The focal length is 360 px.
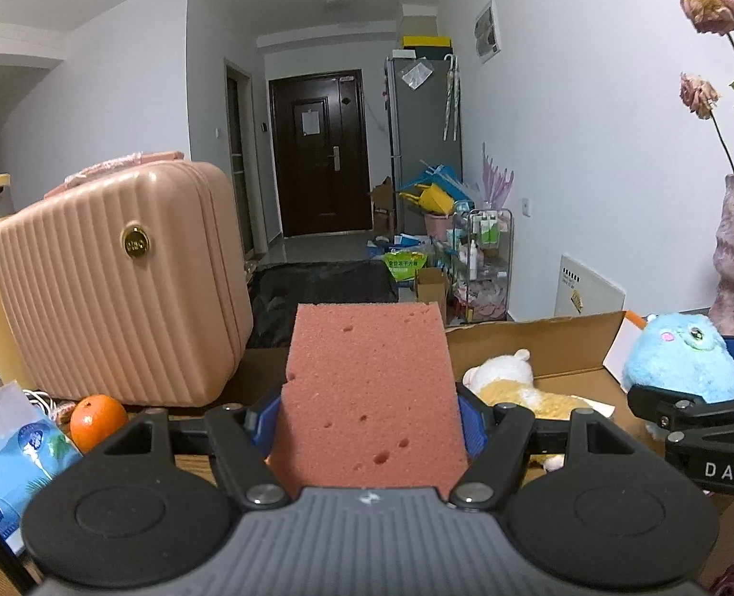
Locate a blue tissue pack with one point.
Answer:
[24,447]

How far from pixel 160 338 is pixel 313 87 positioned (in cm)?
459.5

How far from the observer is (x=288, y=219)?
4626 mm

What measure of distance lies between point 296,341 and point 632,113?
1.12 meters

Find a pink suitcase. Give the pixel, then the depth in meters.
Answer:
(115, 284), 0.256 meters

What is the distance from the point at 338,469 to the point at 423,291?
6.349 feet

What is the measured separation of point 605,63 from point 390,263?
1.97 metres

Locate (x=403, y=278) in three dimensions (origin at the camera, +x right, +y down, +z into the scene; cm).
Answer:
(25.1, -13.6, 247.0)

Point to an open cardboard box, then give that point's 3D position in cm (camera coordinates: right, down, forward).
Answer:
[531, 337], at (15.7, 3.7, 31.5)

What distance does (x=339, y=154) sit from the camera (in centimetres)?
430.7

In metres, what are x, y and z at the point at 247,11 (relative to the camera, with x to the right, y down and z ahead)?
(-1.241, -2.960, 2.649)

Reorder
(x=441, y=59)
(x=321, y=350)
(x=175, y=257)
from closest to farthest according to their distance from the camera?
(x=321, y=350)
(x=175, y=257)
(x=441, y=59)

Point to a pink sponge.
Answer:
(368, 394)

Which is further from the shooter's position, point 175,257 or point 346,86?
point 346,86

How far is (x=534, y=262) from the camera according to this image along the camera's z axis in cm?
158.0

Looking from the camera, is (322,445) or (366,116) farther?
(366,116)

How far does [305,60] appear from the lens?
3779 mm

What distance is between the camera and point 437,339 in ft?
0.49

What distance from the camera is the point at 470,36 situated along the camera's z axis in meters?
1.91

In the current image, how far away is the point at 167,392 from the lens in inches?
11.80

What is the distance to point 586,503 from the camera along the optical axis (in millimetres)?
49
